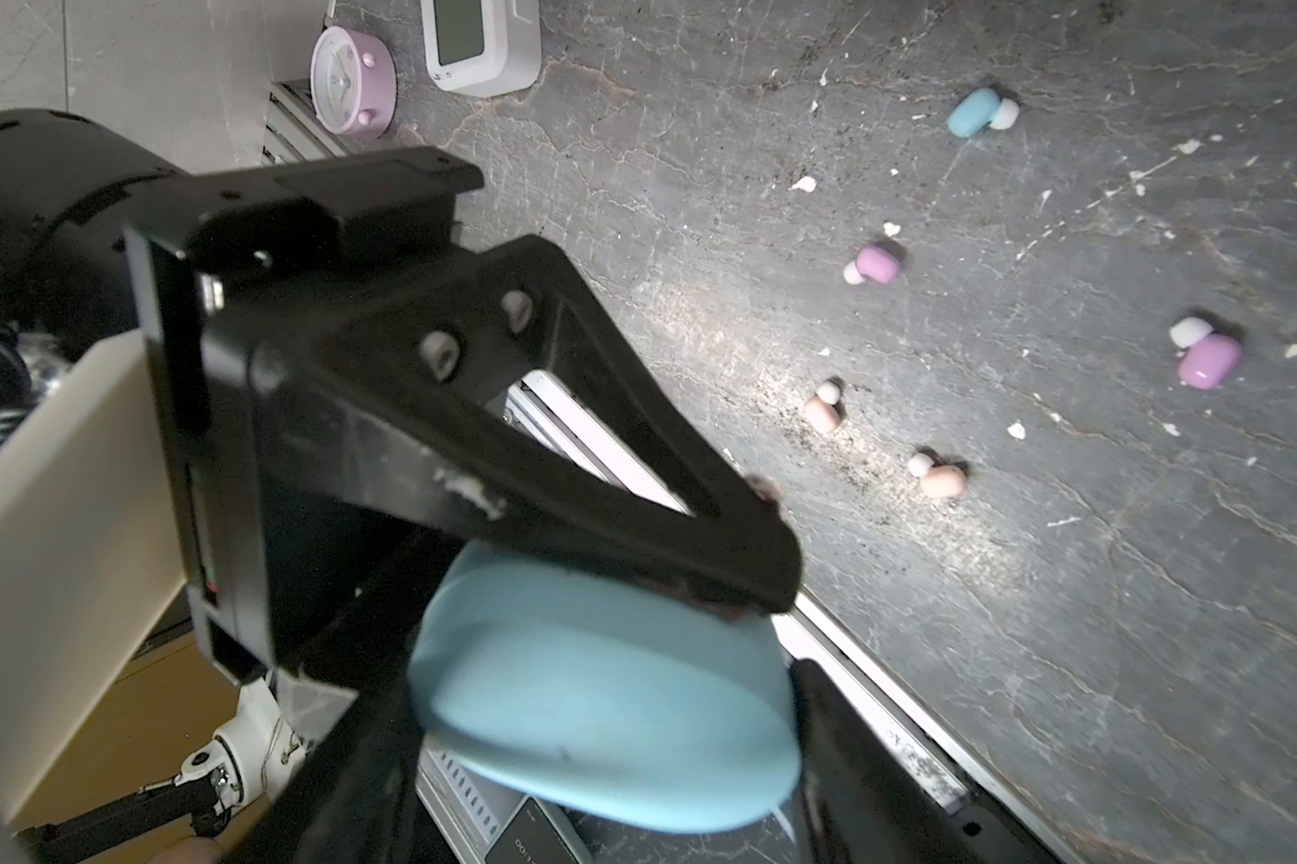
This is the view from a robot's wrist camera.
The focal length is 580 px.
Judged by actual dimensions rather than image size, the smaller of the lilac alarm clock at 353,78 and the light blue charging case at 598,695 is the light blue charging case.
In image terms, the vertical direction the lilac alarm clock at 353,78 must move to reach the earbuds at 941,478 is down.
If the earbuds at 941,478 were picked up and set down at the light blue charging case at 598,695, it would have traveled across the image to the left.
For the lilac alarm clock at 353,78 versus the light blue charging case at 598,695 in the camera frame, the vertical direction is up.
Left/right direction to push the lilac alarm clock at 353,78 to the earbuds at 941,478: right.
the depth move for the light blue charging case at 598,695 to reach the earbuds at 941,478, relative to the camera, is farther
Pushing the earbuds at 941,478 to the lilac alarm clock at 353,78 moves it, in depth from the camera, farther
